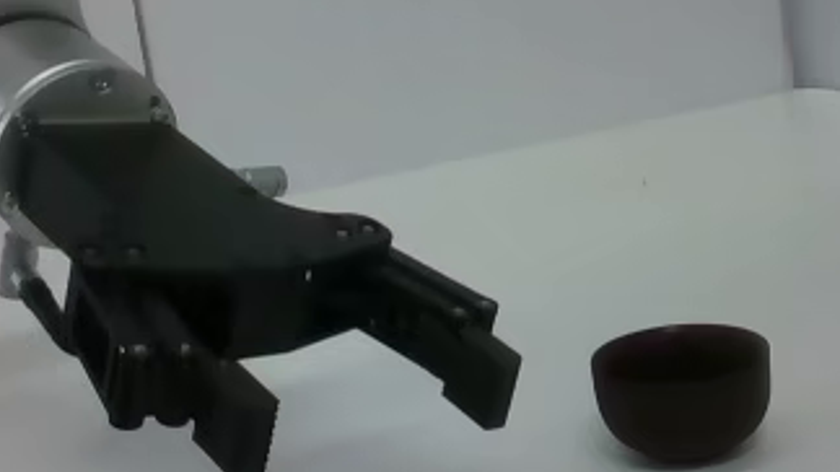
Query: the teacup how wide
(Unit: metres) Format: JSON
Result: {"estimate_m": 0.049}
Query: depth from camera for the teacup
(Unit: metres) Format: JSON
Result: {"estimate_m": 0.435}
